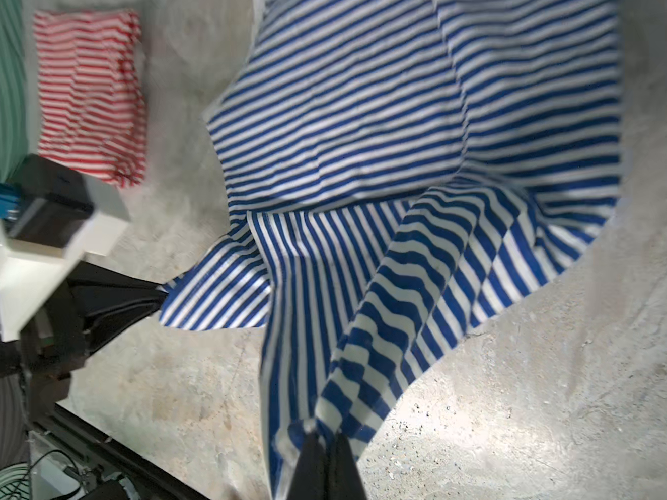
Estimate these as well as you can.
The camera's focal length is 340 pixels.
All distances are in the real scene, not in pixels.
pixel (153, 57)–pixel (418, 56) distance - 0.31m
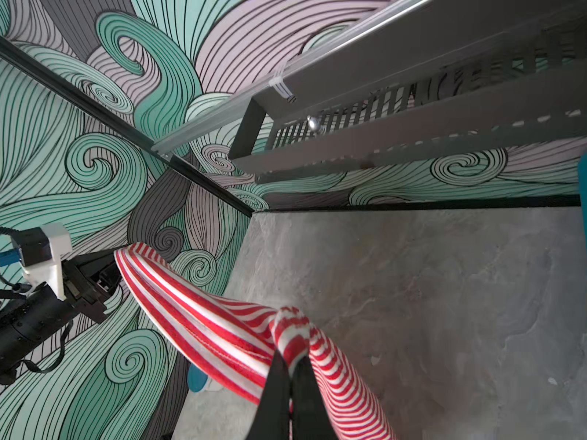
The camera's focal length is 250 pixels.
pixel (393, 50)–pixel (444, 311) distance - 0.41m
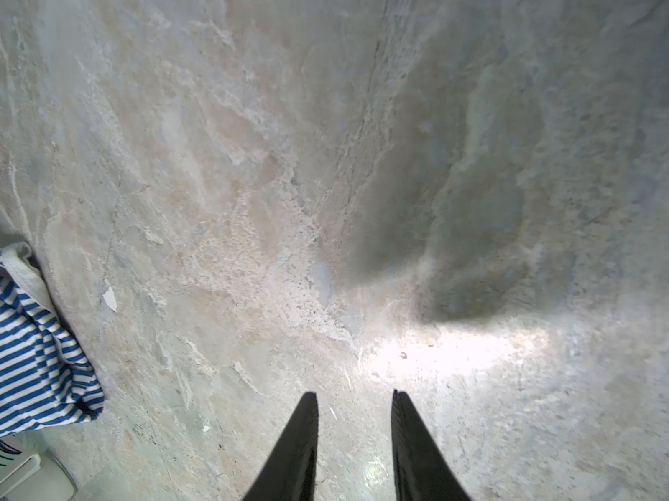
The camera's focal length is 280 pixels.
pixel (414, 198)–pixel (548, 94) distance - 0.04m
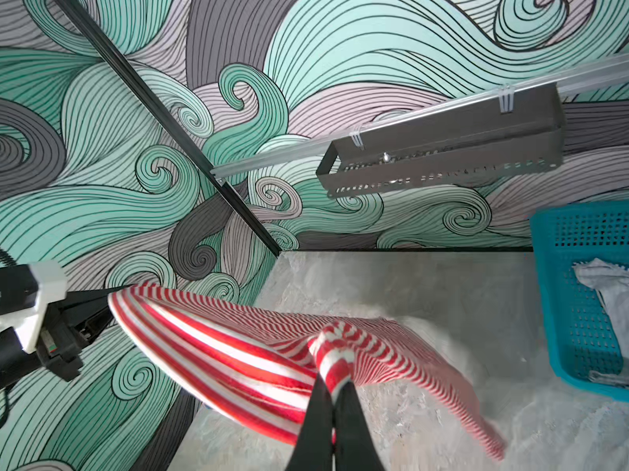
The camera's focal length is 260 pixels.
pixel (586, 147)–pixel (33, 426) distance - 1.20m
